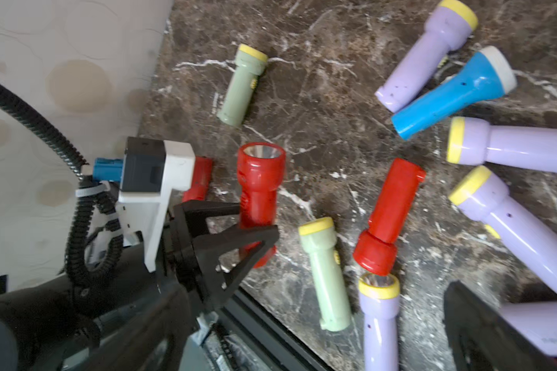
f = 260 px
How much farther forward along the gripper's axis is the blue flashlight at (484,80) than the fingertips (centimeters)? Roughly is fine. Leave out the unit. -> 19
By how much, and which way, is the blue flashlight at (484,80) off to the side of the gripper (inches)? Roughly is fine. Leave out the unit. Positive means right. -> 6
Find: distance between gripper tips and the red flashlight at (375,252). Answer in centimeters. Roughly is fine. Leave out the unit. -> 21
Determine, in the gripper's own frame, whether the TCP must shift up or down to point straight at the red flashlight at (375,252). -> down
